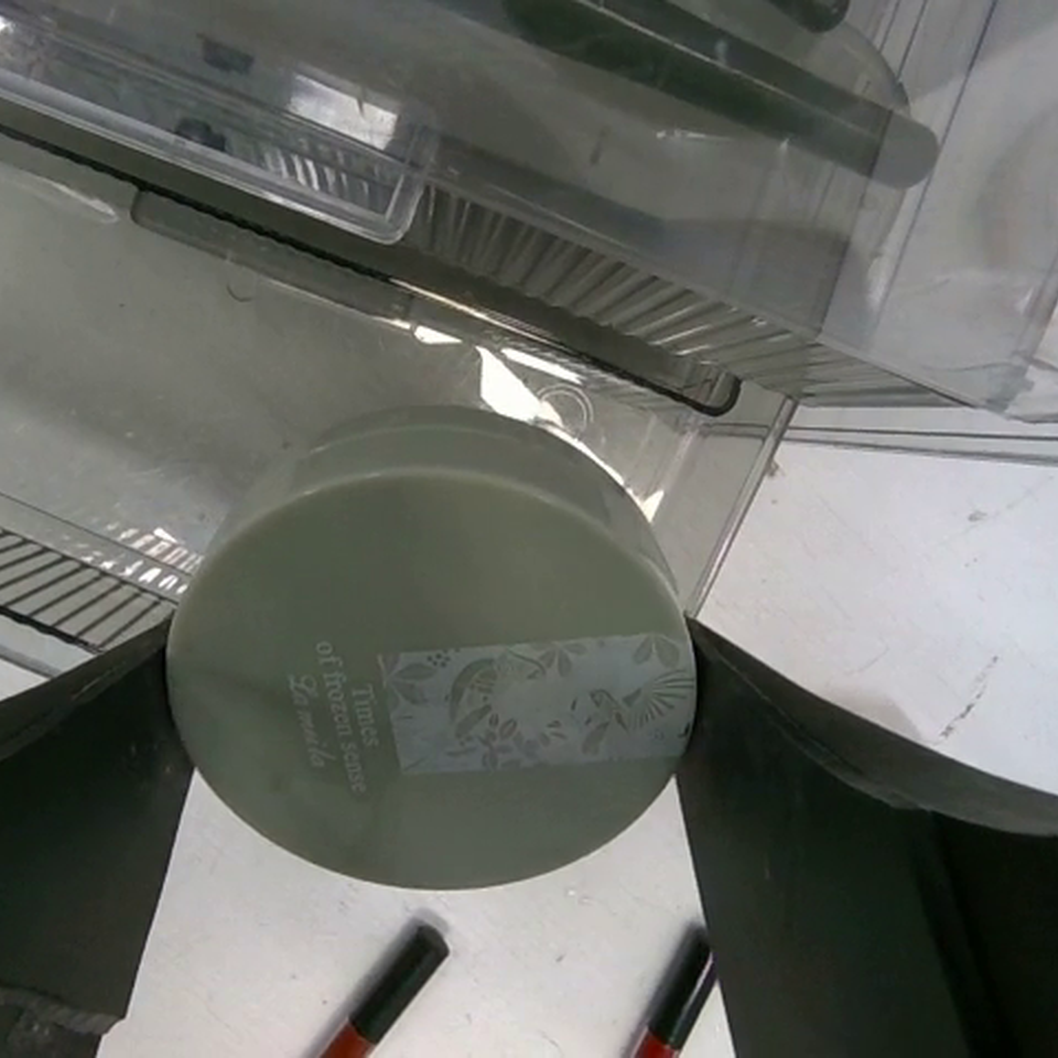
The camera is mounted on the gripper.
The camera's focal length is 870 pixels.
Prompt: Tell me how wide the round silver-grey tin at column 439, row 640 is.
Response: Close to 2.9 inches.

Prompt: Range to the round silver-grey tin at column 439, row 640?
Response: Estimated at 4.6 inches.

